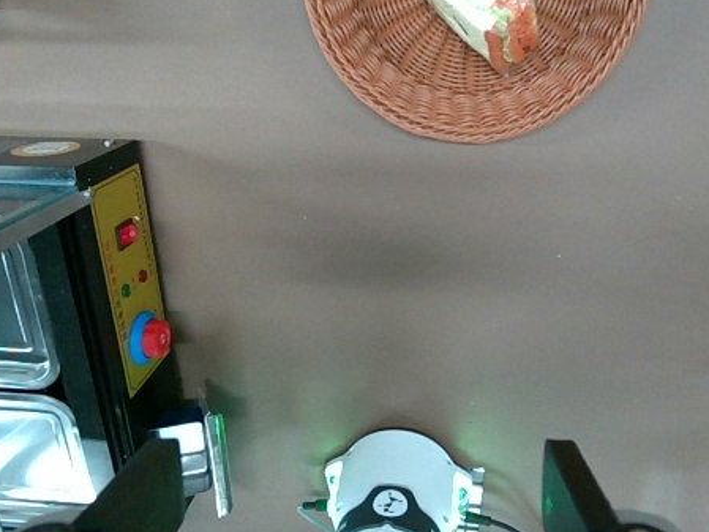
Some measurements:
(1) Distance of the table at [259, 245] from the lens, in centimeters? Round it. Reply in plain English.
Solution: The z-distance from the camera to the table at [259, 245] is 69 cm.
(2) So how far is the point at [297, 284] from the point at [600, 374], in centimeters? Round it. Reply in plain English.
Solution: The segment joining the point at [297, 284] and the point at [600, 374] has a length of 36 cm.
